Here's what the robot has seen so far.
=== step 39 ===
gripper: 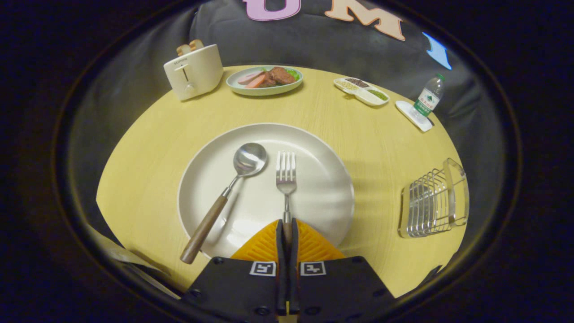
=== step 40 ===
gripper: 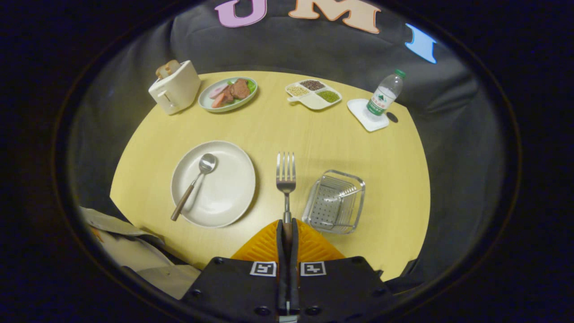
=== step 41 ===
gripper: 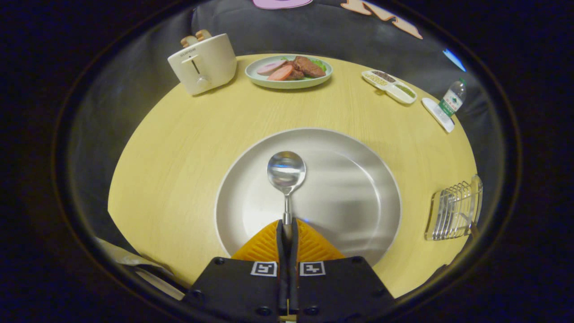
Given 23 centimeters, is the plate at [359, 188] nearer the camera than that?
Yep
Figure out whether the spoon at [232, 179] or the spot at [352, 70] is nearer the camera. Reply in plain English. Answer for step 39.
Looking at the spot at [352, 70] and the spoon at [232, 179], what sits nearer the lens is the spoon at [232, 179].
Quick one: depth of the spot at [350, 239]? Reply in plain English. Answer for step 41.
From where the picture was taken, the spot at [350, 239] is about 14.7 centimeters away.
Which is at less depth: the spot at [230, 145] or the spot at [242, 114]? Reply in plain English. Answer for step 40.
Of the spot at [242, 114] and the spot at [230, 145], the one nearer the lens is the spot at [230, 145].
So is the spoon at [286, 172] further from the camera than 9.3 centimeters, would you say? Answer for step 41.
Yep
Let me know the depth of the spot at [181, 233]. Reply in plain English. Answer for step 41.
In camera coordinates, the spot at [181, 233] has a depth of 17.0 centimeters.
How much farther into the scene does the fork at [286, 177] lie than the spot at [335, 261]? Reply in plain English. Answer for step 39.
The distance from the camera to the fork at [286, 177] minus the distance to the spot at [335, 261] comes out to 13.3 centimeters.
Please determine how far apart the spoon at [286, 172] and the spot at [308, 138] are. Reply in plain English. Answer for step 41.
Between the spoon at [286, 172] and the spot at [308, 138], the distance is 6.4 centimeters.
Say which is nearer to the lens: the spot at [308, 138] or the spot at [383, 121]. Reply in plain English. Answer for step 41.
Out of the spot at [308, 138] and the spot at [383, 121], closest to the camera is the spot at [308, 138].
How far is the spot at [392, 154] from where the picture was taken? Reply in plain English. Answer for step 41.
The estimated depth of the spot at [392, 154] from the camera is 20.4 centimeters.
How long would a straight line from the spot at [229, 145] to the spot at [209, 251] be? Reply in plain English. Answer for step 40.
From the spot at [229, 145] to the spot at [209, 251] it is 29.9 centimeters.
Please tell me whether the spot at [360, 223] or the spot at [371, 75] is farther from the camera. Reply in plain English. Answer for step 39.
Of the spot at [360, 223] and the spot at [371, 75], the one sitting further away is the spot at [371, 75].
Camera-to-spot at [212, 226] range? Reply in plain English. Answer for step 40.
The estimated depth of the spot at [212, 226] from the camera is 25.1 centimeters.
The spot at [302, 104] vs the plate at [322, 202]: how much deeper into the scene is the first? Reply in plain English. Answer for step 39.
Taking the plate at [322, 202] as the reference, the spot at [302, 104] is farther away by 12.1 centimeters.
